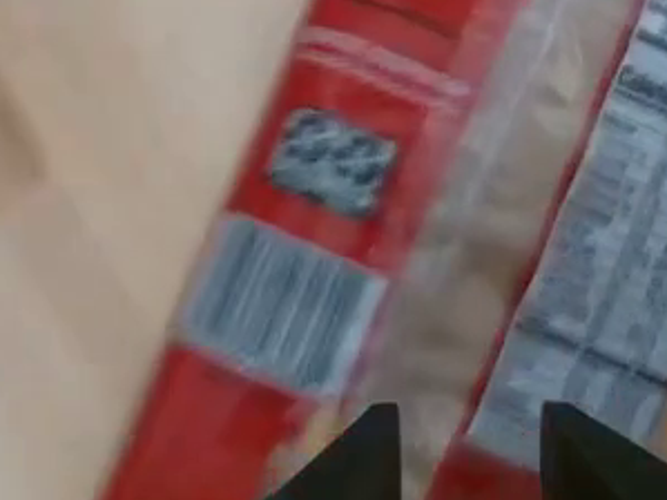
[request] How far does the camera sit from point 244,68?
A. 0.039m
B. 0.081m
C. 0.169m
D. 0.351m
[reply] C
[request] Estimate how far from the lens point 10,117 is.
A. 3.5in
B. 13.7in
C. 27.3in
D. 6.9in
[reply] D
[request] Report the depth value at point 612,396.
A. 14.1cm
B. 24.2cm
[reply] A
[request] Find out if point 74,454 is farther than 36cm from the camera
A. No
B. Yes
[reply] A
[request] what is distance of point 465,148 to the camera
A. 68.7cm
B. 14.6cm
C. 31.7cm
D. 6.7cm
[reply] B
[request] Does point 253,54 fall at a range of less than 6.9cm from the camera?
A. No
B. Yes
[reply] A
